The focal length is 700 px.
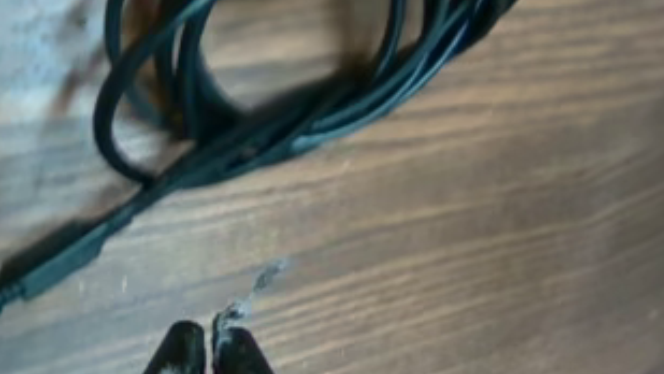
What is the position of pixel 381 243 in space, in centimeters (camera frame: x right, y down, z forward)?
(1.6, 1.9, 25.5)

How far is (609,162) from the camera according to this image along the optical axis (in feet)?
1.011

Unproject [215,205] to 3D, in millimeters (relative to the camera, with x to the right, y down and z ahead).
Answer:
(-37, 6, 223)

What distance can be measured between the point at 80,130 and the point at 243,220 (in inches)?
2.38

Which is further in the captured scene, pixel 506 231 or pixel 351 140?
pixel 506 231

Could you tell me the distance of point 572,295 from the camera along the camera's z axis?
0.302 metres

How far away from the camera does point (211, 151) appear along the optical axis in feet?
0.644

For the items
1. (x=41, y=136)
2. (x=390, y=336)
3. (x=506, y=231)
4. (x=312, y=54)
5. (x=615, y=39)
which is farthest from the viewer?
(x=615, y=39)

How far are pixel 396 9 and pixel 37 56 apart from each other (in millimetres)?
117

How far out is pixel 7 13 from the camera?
18.5cm

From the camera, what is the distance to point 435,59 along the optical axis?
0.229m

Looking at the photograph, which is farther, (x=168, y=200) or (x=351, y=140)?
(x=351, y=140)

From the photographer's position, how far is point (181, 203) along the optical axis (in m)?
0.217

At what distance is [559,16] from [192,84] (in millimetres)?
166

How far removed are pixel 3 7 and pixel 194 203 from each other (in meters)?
0.083

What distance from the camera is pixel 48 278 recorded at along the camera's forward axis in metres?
0.169

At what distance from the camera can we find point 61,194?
198mm

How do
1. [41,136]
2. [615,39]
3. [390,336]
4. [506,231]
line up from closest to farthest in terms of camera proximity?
[41,136] → [390,336] → [506,231] → [615,39]

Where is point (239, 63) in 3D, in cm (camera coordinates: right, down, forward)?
(-3.0, -4.0, 22.3)

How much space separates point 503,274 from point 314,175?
0.297 feet

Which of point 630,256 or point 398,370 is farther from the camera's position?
point 630,256

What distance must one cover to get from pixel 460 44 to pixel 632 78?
0.383 feet

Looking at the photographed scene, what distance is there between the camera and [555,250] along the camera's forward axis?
29.6cm
